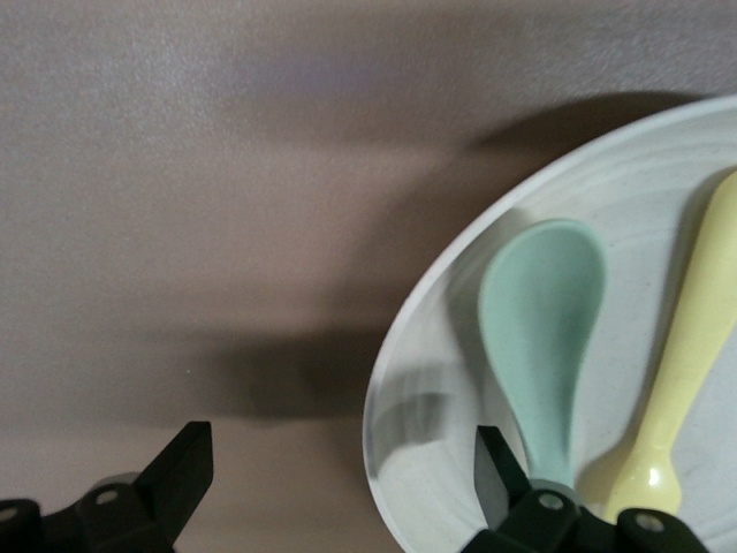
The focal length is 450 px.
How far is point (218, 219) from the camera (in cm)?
13.4
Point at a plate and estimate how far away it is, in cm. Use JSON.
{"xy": [638, 183], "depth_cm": 13.0}
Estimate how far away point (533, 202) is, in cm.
13.0
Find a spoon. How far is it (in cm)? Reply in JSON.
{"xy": [541, 294], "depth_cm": 13.6}
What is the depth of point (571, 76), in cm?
12.0
